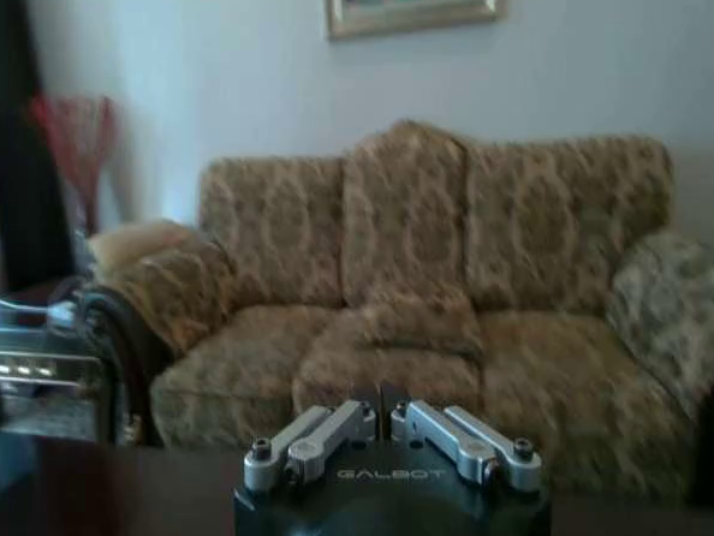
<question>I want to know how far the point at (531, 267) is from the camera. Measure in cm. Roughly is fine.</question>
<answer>It's about 157cm away.</answer>
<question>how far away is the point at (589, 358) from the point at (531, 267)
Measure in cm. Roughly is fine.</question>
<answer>Estimated: 41cm.</answer>
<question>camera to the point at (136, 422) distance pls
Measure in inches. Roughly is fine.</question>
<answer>Maybe 56in.</answer>
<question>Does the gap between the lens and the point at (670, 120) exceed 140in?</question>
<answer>no</answer>
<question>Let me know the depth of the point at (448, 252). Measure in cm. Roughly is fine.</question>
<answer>167cm, roughly.</answer>
